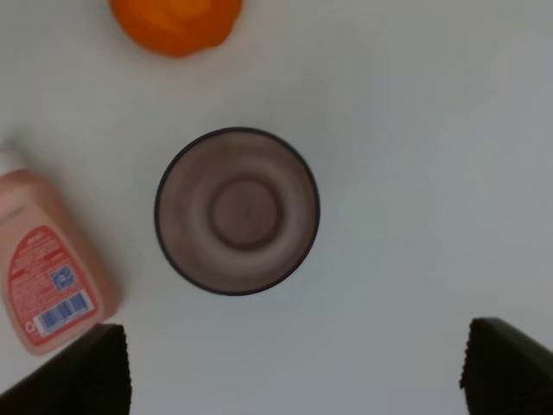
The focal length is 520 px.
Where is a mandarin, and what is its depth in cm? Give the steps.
Pixel: (177, 21)
Edges: (122, 28), (232, 28)
Span in pixels = 232 - 122 = 110 px
Actual span ≈ 6.0 cm
Depth = focal length × actual span / span in pixels = 520 × 6.0 / 110 = 28.4 cm
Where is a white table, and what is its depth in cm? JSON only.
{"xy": [415, 130], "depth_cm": 32.4}
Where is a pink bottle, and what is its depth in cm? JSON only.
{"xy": [47, 277], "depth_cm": 28.3}
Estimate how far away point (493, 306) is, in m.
0.332
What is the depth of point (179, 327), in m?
0.320
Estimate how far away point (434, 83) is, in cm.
32.4
